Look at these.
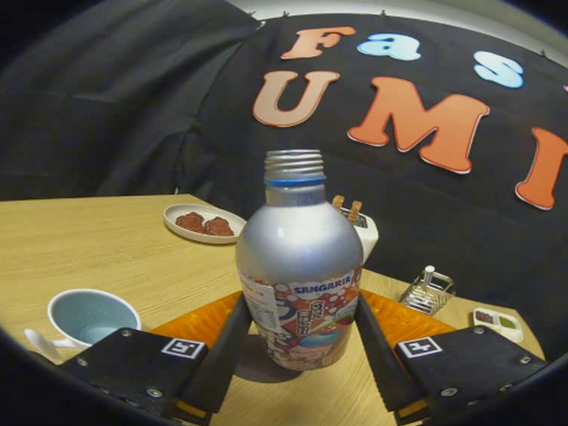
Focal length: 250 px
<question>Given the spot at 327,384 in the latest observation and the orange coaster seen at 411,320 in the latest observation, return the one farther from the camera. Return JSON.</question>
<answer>{"value": "spot at 327,384 in the latest observation"}</answer>
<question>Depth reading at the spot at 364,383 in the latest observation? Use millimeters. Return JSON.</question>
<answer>{"value_mm": 230}</answer>
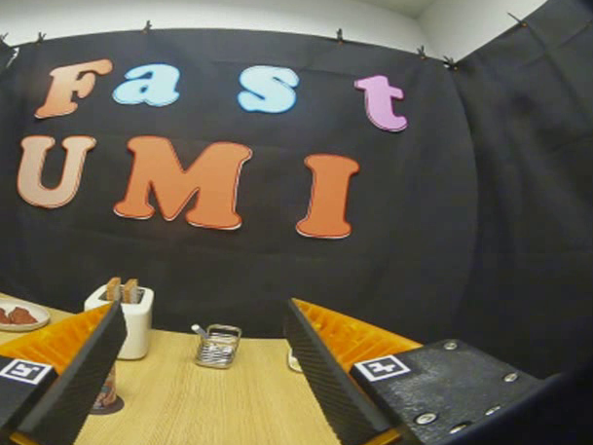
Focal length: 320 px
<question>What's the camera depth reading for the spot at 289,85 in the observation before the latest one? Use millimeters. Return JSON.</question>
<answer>{"value_mm": 808}</answer>
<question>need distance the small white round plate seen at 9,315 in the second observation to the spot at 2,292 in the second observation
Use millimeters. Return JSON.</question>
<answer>{"value_mm": 348}</answer>
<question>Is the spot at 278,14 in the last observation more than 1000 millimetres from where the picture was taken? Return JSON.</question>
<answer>{"value": true}</answer>
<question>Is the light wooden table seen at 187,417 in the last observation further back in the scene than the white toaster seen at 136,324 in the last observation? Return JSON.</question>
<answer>{"value": false}</answer>
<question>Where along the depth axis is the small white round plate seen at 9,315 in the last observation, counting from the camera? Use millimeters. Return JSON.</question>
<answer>{"value_mm": 544}</answer>
